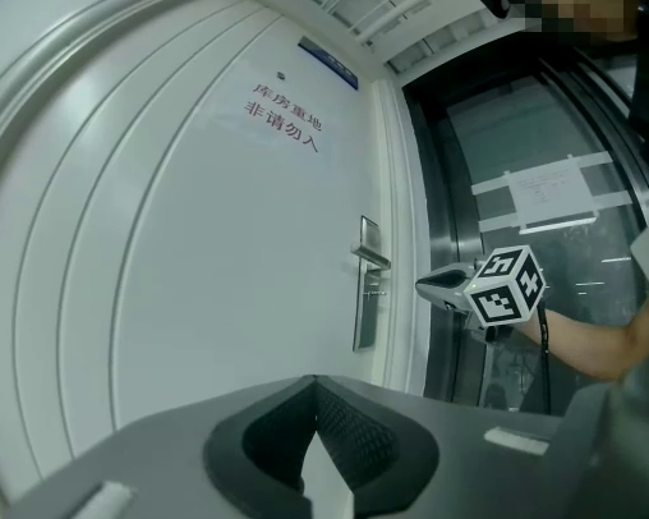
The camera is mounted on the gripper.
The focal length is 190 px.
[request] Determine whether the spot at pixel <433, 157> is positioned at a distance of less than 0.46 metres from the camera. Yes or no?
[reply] no
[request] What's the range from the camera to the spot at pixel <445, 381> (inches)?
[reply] 21.1 inches
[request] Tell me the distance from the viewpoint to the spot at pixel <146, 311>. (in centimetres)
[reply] 18.2 centimetres
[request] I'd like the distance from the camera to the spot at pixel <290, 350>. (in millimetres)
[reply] 299 millimetres
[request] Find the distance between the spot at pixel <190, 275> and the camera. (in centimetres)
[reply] 22.8 centimetres
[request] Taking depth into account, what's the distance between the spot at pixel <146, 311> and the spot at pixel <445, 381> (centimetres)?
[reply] 82.6 centimetres
